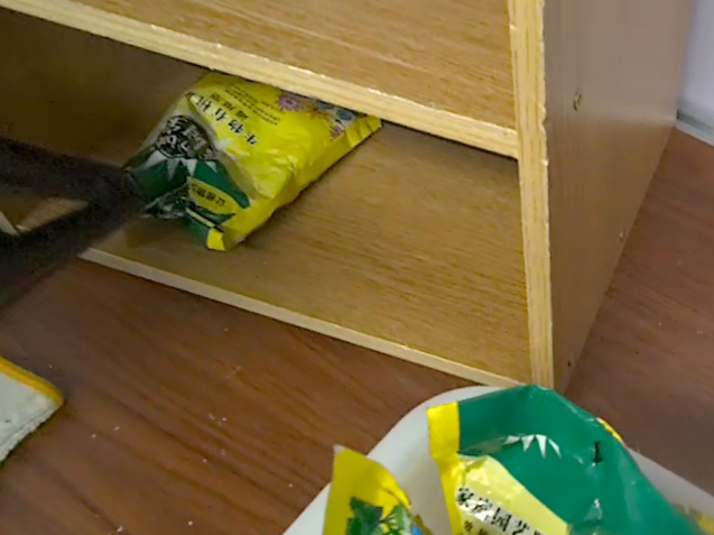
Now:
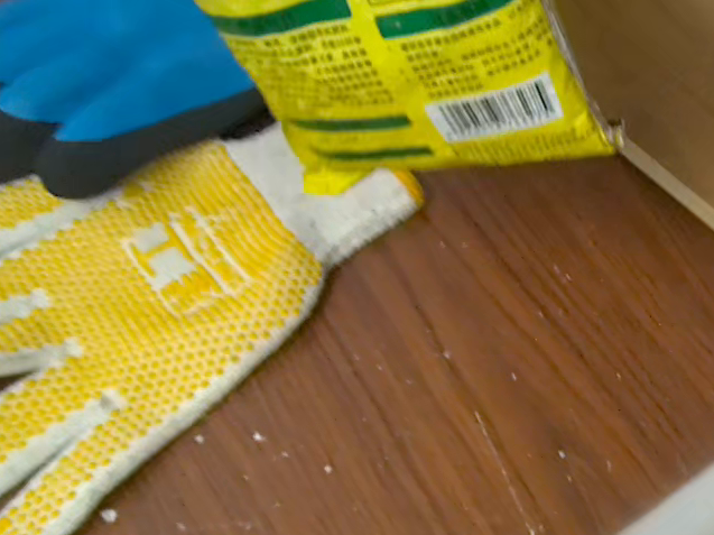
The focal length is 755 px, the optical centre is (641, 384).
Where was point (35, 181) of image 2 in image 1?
out of view
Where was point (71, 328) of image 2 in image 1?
out of view
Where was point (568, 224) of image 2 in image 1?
[219, 372]
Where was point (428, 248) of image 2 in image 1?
[80, 443]
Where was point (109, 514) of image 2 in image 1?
out of view
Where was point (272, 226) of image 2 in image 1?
out of view
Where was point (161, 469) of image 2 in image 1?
out of view
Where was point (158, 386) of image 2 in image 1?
out of view
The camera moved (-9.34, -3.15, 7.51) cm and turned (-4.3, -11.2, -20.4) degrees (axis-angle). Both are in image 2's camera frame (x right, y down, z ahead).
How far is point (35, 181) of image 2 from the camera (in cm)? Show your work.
Same point in image 1: out of view, so can't triangulate
Estimated depth ≈ 33.9 cm
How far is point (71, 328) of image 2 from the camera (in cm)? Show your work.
Same point in image 1: out of view, so can't triangulate
Estimated depth ≈ 31.3 cm
